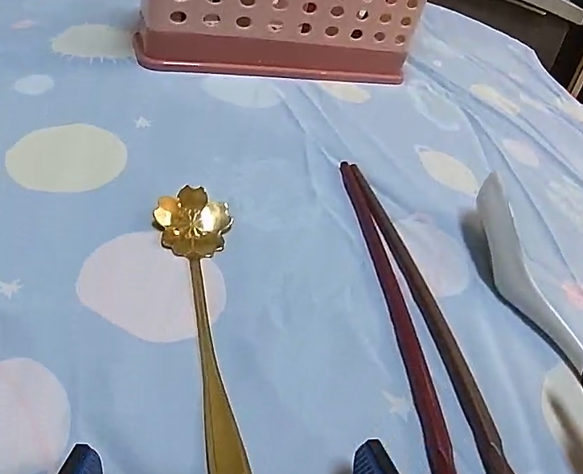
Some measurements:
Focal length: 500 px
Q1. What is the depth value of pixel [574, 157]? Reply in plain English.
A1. It's roughly 34.3 cm from the lens.

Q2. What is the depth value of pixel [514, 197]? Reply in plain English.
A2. It's roughly 26.3 cm from the lens.

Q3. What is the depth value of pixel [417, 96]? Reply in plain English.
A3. It's roughly 33.0 cm from the lens.

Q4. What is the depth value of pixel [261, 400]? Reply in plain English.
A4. It's roughly 13.6 cm from the lens.

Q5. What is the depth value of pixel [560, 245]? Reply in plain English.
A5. It's roughly 24.2 cm from the lens.

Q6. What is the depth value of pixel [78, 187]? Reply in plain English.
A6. It's roughly 18.5 cm from the lens.

